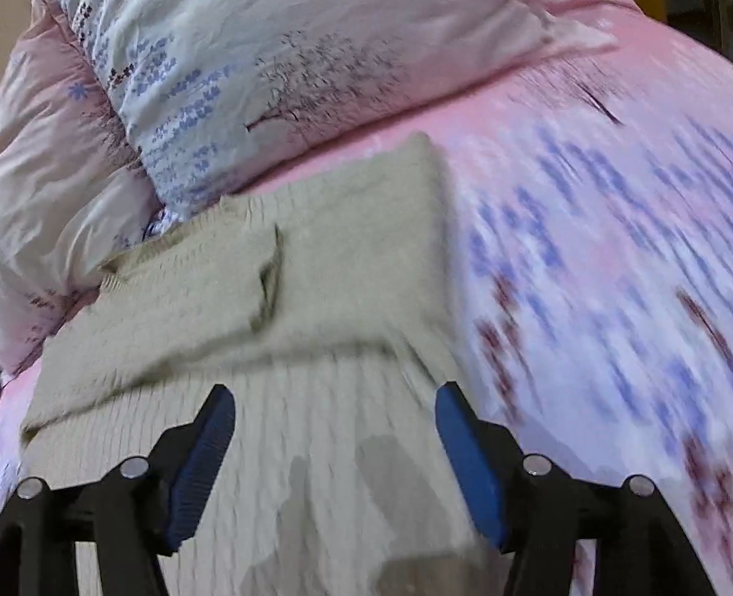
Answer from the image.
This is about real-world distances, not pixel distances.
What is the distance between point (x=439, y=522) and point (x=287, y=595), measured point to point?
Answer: 3.0 in
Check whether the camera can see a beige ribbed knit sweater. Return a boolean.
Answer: true
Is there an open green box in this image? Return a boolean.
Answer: false
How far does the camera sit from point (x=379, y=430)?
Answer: 6.2 in
